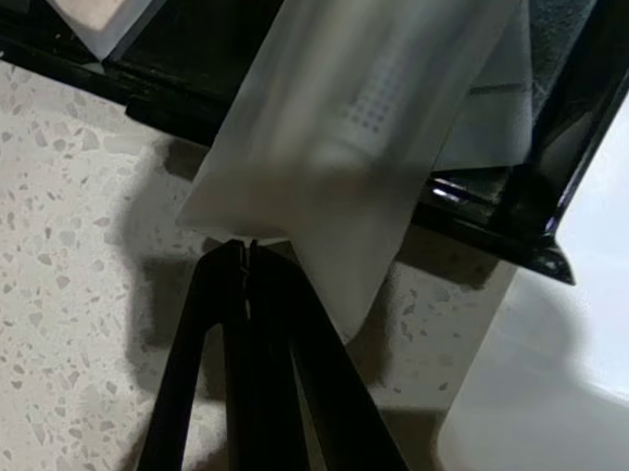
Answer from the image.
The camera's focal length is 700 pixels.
Q1. How far from the camera would you say the point at (160, 305) is, in cm? Answer in JSON.
A1. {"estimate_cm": 20.1}

Q2. Which has the lower depth value, the point at (92, 384) or the point at (546, 344)? Answer in JSON.
A2. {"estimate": "point at (92, 384)"}

Q3. Checking: how far is the point at (86, 383) from my camera right now, in cm? Answer in JSON.
A3. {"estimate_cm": 20.9}

Q4. From the camera, how far is the point at (411, 304), in cm? Answer in JSON.
A4. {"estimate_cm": 19.7}

Q5. Please identify which of the point at (28, 330) and the point at (571, 430) is nearest the camera. Answer in JSON.
A5. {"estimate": "point at (28, 330)"}

Q6. need distance the point at (28, 330) to the point at (546, 344)
(in cm) Answer in JSON.
A6. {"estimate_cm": 20.8}

